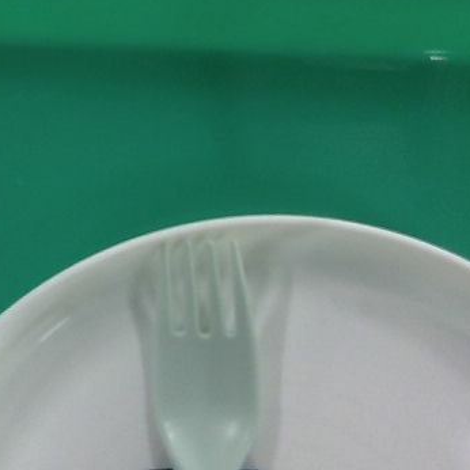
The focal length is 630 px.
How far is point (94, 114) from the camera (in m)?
0.163
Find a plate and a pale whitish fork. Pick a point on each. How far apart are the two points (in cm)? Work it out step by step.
Plate: pixel (414, 372), depth ≈ 15.3 cm
Pale whitish fork: pixel (204, 376), depth ≈ 14.9 cm
Offset in the image plane ≈ 5.1 cm
Depth offset = 15.3 - 14.9 = 0.4 cm
Straight-line distance = sqrt(offset in the image plane^2 + depth offset^2) = sqrt(5.1^2 + 0.4^2) = 5.1 cm
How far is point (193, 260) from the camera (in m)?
0.148
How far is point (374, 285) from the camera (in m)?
0.151
